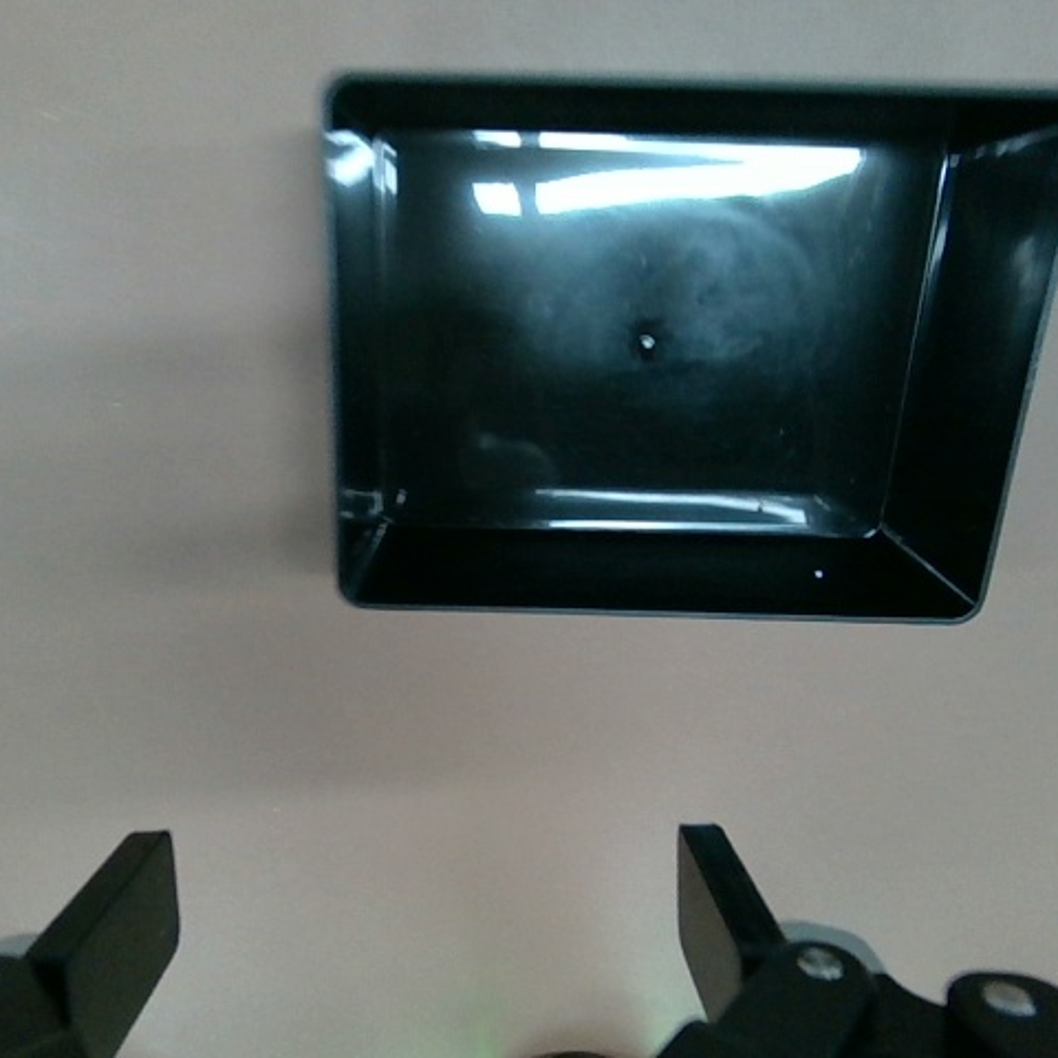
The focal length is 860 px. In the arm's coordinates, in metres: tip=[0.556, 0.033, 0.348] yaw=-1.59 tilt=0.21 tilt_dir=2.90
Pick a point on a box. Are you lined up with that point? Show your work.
Box: pixel (655, 578)
Going straight down, the gripper lands at: (486, 442)
Offset right in the image ≈ 0.092 m
Offset up in the image ≈ -0.062 m
Image right, in the arm's axes = (cos(yaw), sin(yaw)) = (cos(-1.59), sin(-1.59)) = (-0.019, -1.000)
Image up, in the arm's axes = (-sin(yaw), cos(yaw)) = (1.000, -0.019)
Move = offset right × image right + offset up × image up = 0.092 × (-0.019, -1.000) + (-0.062) × (1.000, -0.019) = (-0.064, -0.091) m
New position = tip + move = (0.556, 0.033) + (-0.064, -0.091) = (0.492, -0.058) m
Distance to move = √((-0.064)² + (-0.091)²) = 0.111 m
Lined up (within 0.02 m)? 0.111 ≥ 0.02, so no
